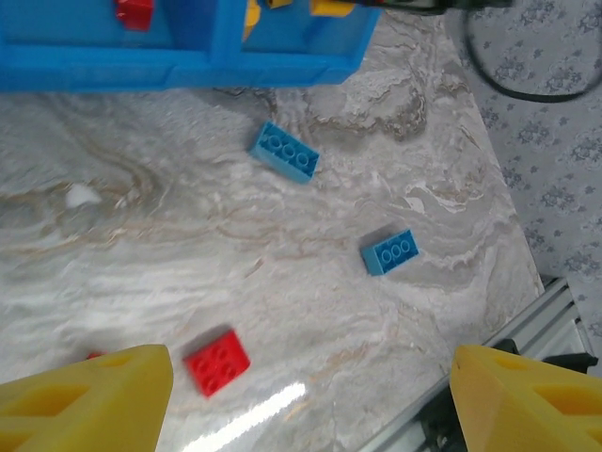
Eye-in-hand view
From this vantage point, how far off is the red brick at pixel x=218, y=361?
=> About 282 millimetres.
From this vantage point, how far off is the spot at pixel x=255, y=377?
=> About 313 millimetres.
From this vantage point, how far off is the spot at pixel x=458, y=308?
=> About 468 millimetres.
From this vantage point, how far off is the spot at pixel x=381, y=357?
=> About 387 millimetres.
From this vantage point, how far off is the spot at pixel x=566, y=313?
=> About 608 millimetres.
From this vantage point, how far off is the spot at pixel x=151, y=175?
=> About 303 millimetres.
